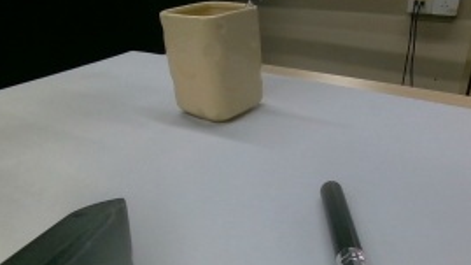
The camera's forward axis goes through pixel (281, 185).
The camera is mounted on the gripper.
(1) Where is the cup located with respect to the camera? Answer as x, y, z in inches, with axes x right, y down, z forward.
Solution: (-2.6, -5.7, 13.9)
